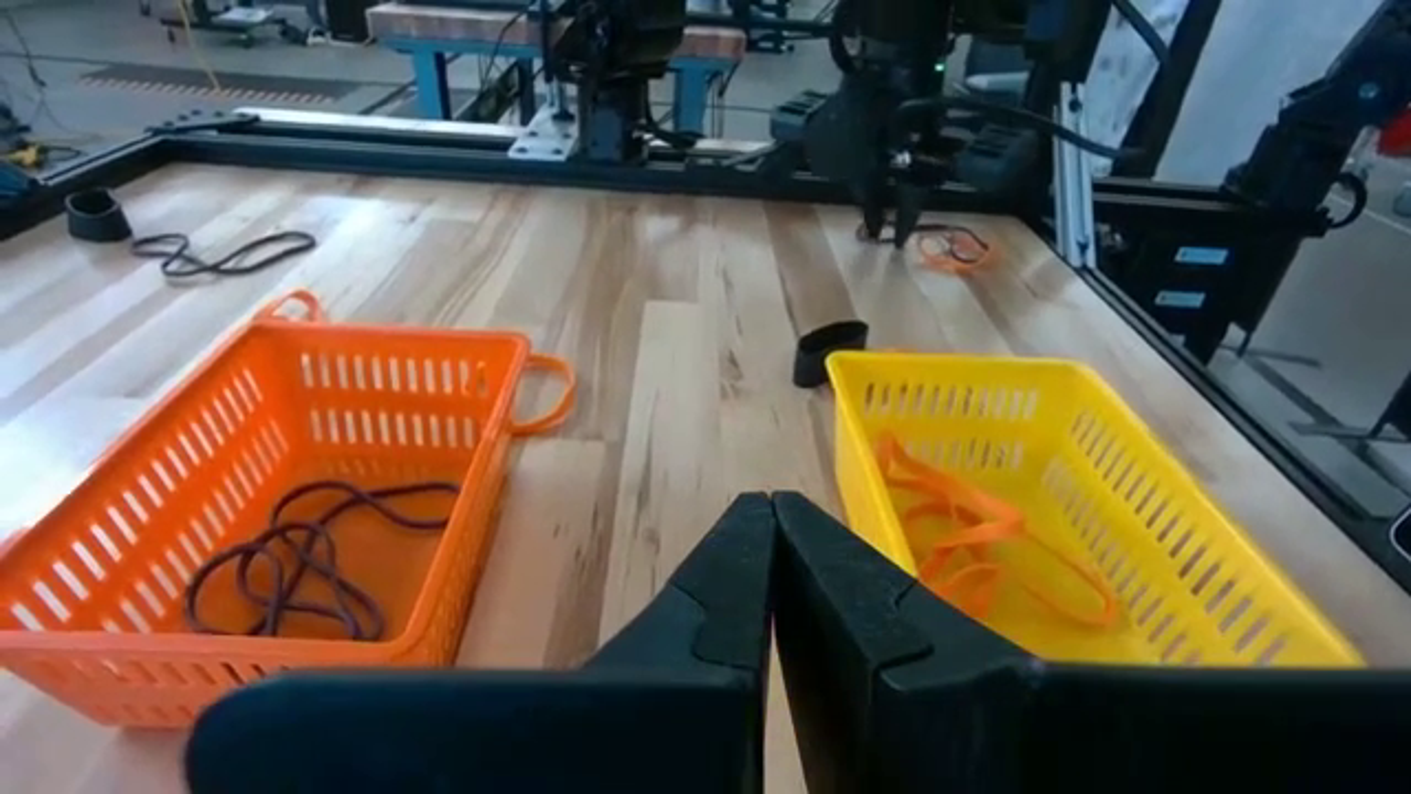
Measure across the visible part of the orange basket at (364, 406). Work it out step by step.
Real size ~ 14.8 cm
Edge pixels: (172, 724), (358, 324)
Size in the image = sqrt((358 - 172)**2 + (724 - 324)**2) = 441 px
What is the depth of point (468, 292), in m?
0.438
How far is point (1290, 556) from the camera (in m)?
0.294
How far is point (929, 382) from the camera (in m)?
0.295
